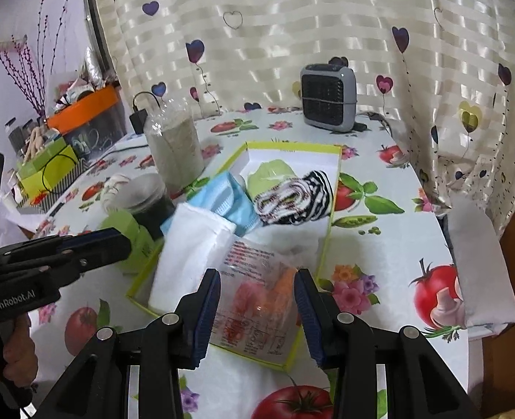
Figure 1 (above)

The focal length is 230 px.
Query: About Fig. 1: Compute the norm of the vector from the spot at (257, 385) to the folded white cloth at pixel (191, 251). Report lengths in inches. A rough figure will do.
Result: 5
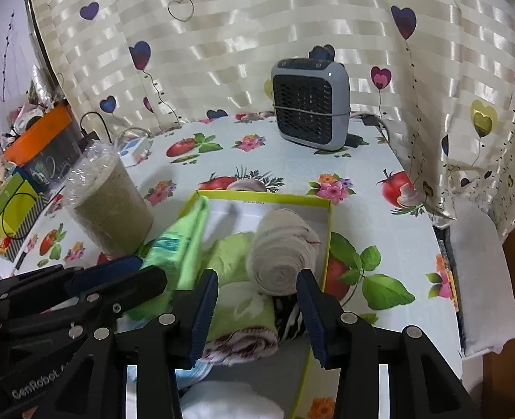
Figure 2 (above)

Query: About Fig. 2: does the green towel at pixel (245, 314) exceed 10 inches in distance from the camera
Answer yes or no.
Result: no
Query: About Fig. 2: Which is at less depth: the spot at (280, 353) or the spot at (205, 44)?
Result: spot at (280, 353)
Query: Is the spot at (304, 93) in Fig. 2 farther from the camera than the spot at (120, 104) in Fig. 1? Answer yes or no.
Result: no
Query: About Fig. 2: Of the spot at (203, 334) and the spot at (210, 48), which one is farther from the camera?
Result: spot at (210, 48)
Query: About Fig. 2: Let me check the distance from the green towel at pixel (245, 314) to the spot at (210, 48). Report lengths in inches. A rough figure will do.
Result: 17
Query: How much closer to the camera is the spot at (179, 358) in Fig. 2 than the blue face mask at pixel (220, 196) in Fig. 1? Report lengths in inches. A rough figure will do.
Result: 5
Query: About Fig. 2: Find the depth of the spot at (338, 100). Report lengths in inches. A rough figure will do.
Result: 10
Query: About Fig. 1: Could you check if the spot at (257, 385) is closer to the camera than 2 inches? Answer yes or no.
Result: no
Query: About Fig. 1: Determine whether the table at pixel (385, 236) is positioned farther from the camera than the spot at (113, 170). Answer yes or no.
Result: no
